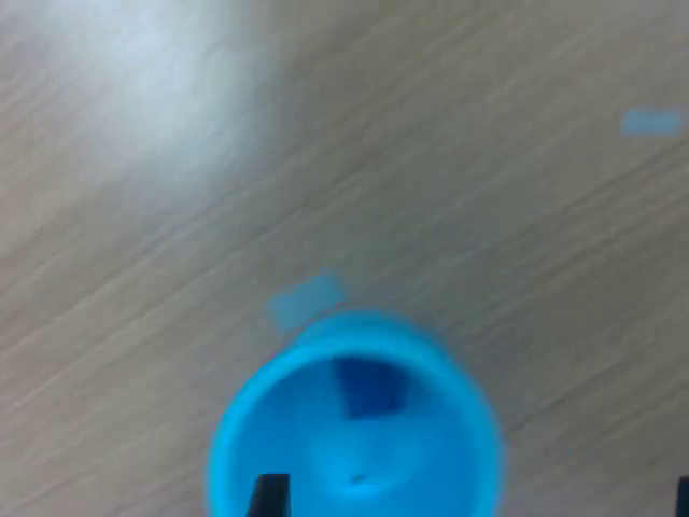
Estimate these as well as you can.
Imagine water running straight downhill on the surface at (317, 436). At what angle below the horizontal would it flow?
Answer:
8°.
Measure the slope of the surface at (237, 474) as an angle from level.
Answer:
81°.
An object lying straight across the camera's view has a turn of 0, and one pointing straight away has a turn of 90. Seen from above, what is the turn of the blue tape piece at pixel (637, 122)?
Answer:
3°.
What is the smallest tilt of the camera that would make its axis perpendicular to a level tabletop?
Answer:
10°.
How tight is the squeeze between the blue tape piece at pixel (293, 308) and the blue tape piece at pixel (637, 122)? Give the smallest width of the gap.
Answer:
5.3 in.
